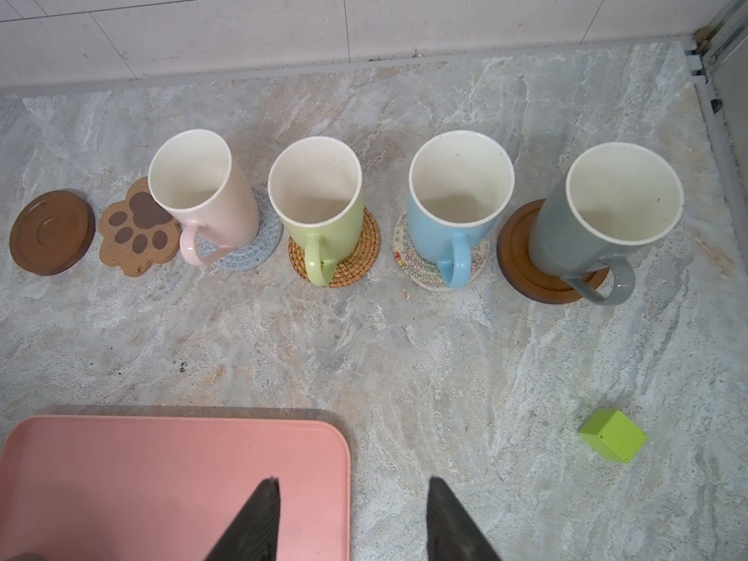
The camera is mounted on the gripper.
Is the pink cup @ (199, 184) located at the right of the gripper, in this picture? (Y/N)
N
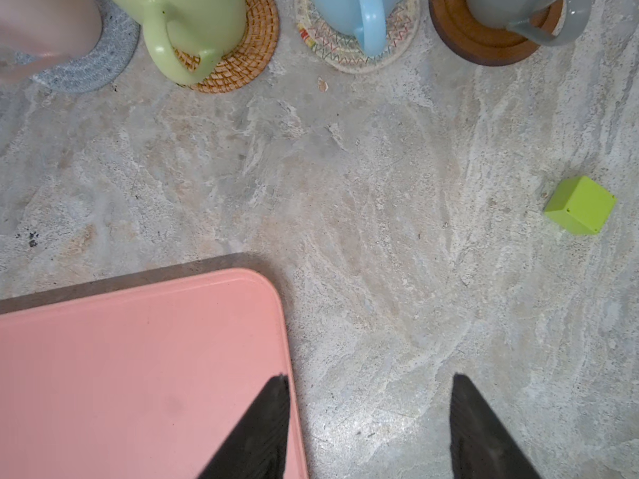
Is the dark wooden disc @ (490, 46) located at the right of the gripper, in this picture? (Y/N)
Y
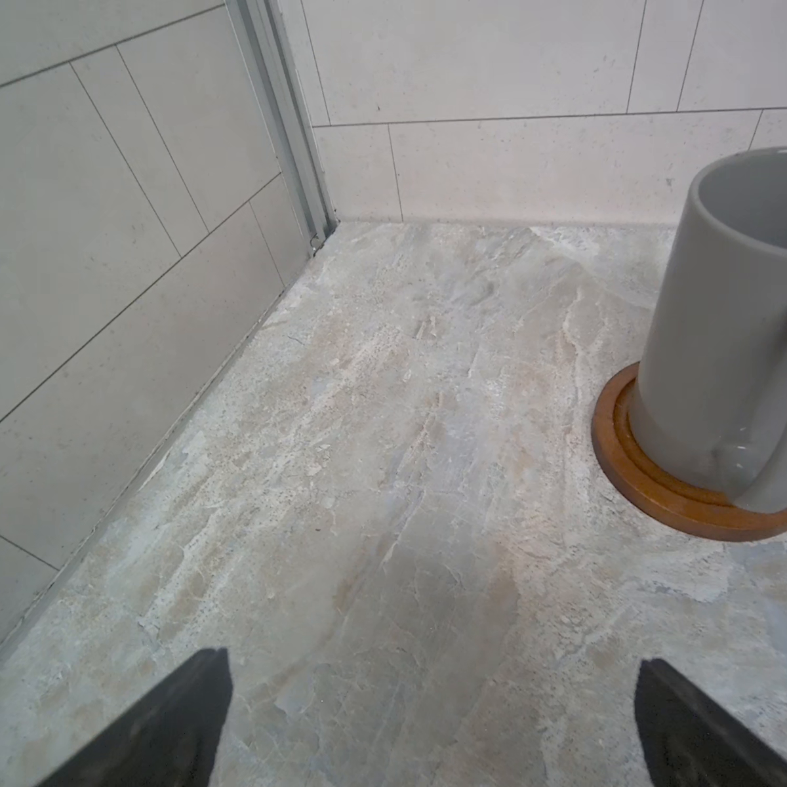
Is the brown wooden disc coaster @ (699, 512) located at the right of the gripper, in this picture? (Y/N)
Y
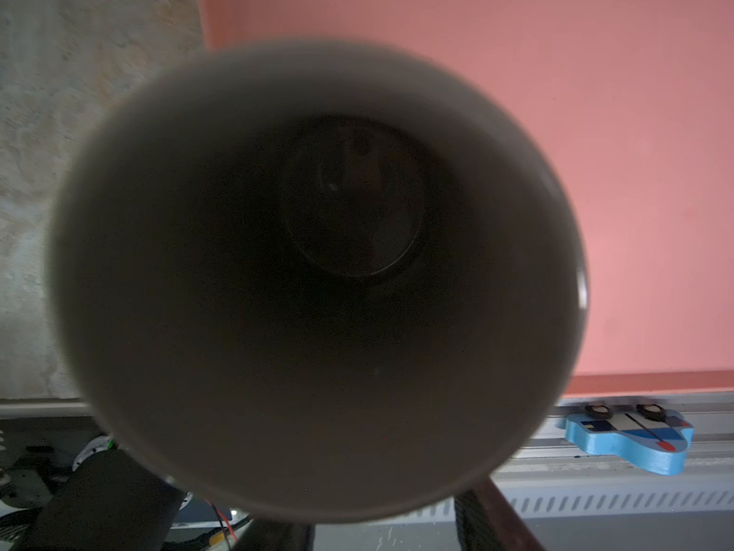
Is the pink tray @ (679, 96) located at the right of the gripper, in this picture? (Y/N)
Y
